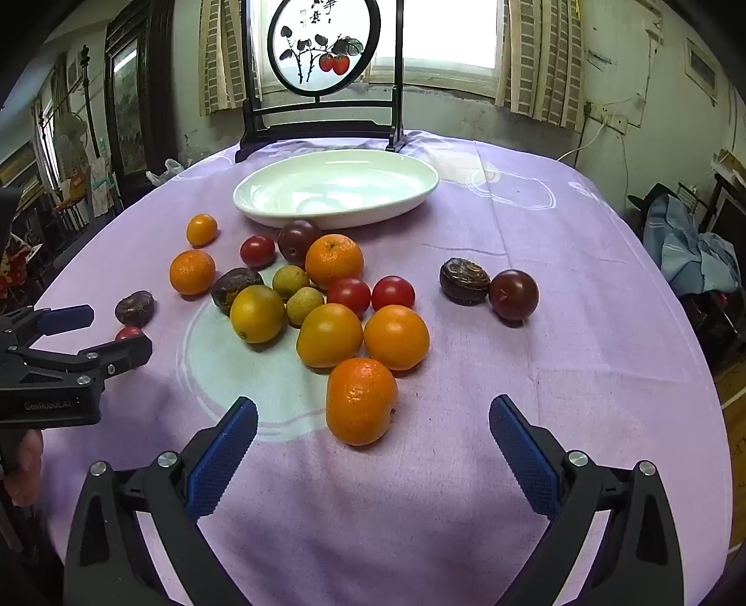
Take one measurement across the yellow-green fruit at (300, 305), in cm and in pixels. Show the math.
True size ≈ 2.8 cm
Endpoints: (288, 318), (317, 290)
Size in the image = sqrt((317 - 288)^2 + (318 - 290)^2) = 40 px
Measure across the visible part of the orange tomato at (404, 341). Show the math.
True size ≈ 3.8 cm
Endpoints: (369, 319), (425, 355)
Size in the image = sqrt((425 - 369)^2 + (355 - 319)^2) = 67 px
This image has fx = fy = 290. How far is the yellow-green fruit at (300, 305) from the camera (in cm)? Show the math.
Distance from the camera = focal length * true size / size in the image = 290 * 2.8 / 40 = 20.3 cm
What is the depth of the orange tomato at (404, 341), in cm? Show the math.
Distance from the camera = focal length * true size / size in the image = 290 * 3.8 / 67 = 16.4 cm
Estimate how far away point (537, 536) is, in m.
0.098
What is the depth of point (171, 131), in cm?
105.9
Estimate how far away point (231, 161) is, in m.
0.524
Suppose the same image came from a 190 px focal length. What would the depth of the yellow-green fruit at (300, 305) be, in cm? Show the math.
Distance from the camera = focal length * true size / size in the image = 190 * 2.8 / 40 = 13.3 cm
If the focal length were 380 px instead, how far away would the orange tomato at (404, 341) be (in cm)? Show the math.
Distance from the camera = focal length * true size / size in the image = 380 * 3.8 / 67 = 21.6 cm
